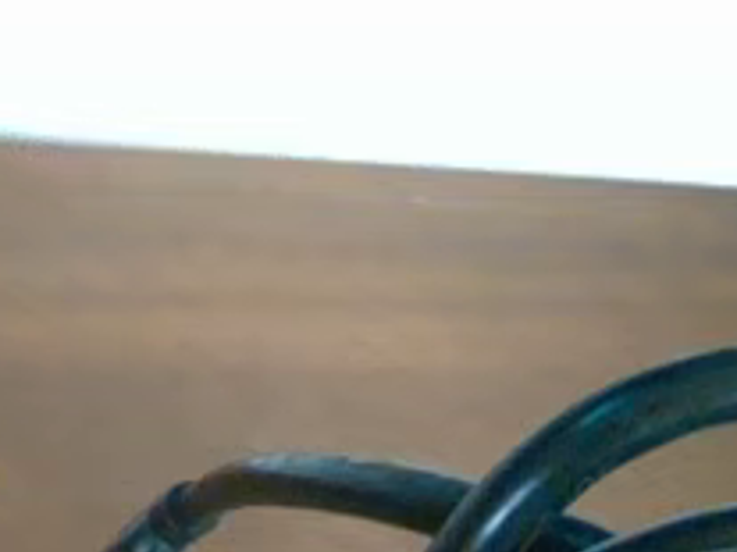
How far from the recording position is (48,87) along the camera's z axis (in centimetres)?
59.1

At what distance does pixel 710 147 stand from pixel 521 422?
25.5 cm

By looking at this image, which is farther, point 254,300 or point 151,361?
point 254,300

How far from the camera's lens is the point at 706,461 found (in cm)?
58.7

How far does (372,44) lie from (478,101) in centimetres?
7.8

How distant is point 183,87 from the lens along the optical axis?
61.1 cm

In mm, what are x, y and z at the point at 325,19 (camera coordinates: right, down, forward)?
(-21, -126, 596)

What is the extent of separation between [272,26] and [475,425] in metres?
0.222

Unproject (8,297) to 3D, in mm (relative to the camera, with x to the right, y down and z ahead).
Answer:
(-166, 11, 542)

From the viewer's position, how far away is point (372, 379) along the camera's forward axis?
57.2 cm

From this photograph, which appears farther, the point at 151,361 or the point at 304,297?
the point at 304,297

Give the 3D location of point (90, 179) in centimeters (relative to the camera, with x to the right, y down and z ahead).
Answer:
(-14.1, -4.7, 60.4)

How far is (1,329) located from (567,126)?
34.4 cm

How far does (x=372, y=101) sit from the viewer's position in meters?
0.644

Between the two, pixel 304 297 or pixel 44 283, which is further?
pixel 304 297

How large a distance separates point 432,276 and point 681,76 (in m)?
0.193

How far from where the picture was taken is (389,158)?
68.0 cm

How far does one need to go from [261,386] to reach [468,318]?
128 mm

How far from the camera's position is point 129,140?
62.9 centimetres

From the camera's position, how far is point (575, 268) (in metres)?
0.669

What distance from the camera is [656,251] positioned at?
2.306ft
